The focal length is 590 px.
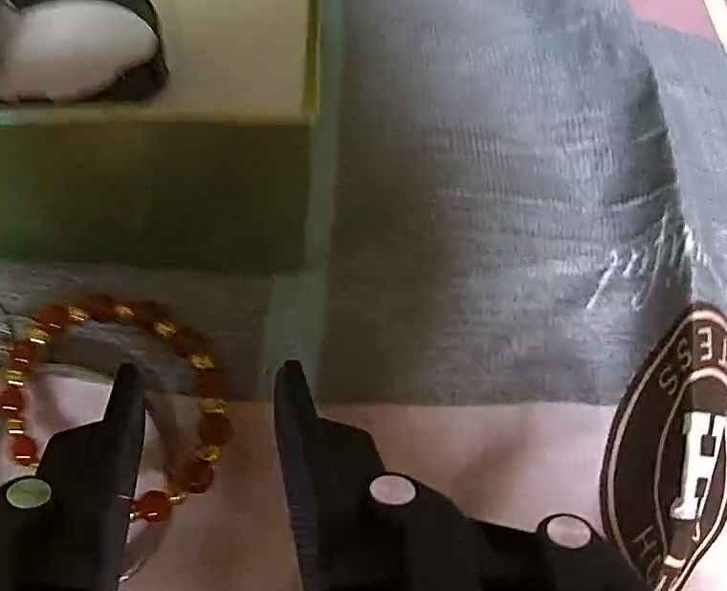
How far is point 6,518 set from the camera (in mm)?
63

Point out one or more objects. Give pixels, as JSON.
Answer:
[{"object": "red bead bracelet", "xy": [212, 427]}]

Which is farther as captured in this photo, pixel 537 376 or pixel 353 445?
pixel 537 376

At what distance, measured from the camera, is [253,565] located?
0.437 ft

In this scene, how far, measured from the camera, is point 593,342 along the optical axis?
162mm

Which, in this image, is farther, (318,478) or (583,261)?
(583,261)

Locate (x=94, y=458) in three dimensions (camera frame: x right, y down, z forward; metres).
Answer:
(-0.040, 0.026, 0.082)

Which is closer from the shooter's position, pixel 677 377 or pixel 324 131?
pixel 677 377

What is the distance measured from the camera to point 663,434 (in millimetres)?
142

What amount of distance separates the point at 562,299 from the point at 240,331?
0.091 m

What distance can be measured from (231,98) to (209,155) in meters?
0.082

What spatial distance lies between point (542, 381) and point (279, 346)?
7.3 cm

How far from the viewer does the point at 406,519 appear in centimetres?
6.9

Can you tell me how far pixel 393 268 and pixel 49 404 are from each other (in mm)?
99

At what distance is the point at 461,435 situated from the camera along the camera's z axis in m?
0.150

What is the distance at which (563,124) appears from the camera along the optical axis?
0.181 metres

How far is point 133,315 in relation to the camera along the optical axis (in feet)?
0.474

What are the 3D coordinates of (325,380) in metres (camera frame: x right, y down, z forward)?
(-0.009, 0.022, 0.150)
